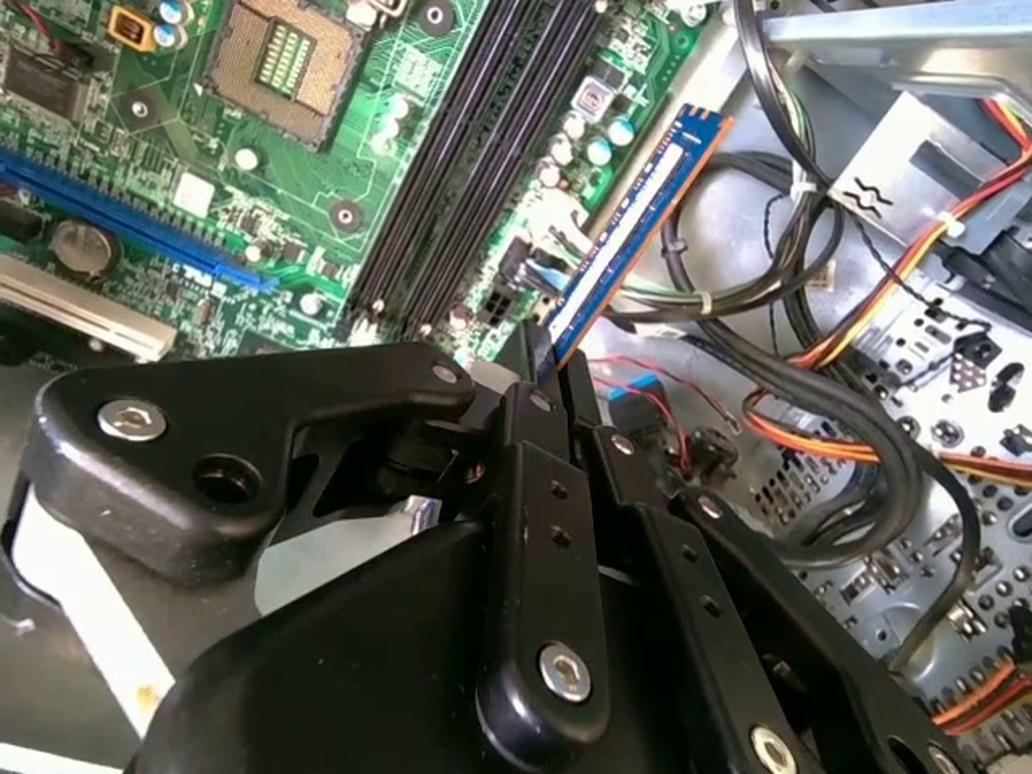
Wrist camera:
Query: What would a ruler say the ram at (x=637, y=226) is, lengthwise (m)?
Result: About 0.06 m.
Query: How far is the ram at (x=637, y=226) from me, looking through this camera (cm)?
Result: It's roughly 15 cm from the lens.
